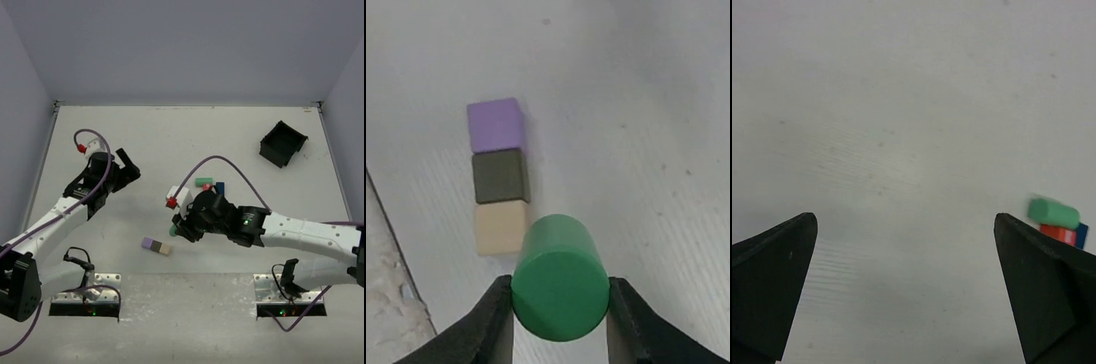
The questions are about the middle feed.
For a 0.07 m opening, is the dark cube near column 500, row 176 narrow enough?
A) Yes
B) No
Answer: A
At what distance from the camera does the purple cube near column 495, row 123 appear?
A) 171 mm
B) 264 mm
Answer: B
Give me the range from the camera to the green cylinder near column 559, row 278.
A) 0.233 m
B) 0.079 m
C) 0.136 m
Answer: C
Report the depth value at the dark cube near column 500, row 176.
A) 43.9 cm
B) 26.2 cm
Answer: B
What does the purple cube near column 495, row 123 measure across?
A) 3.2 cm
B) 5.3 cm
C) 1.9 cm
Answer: A
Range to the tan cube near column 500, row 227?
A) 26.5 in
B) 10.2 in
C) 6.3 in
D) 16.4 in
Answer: B
